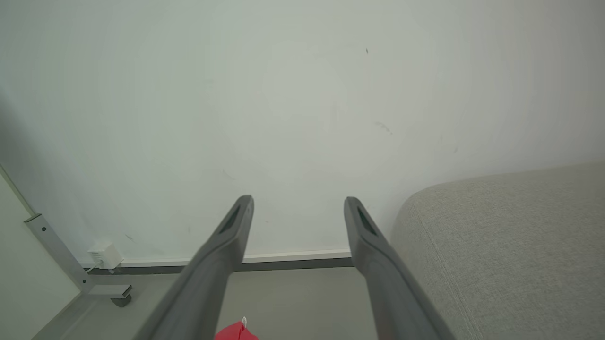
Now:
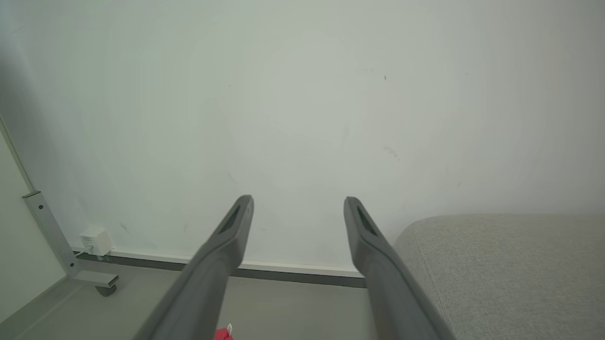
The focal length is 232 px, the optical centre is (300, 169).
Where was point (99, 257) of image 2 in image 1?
[110, 270]
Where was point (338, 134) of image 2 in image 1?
[327, 116]
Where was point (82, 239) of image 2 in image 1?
[91, 255]
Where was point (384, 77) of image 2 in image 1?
[366, 51]
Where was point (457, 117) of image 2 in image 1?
[445, 82]
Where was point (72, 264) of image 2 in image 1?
[84, 281]
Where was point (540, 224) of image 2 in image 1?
[539, 179]
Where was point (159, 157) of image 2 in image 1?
[152, 164]
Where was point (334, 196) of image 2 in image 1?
[332, 179]
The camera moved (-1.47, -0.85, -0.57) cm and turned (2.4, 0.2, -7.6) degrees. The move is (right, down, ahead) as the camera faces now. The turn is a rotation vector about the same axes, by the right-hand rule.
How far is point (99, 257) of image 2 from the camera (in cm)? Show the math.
In image 1: (110, 270)
Lens distortion: too large to triangulate
Depth by eye ≈ 81.7 cm
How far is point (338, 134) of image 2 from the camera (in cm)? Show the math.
In image 1: (327, 116)
Lens distortion: small
Corrected for the turn = (327, 116) rotated by (-2.4, -0.2, 7.6) degrees = (332, 130)
Disparity in x = 332 - 338 = -6 px, too small to triangulate
Depth by eye ≈ 53.9 cm
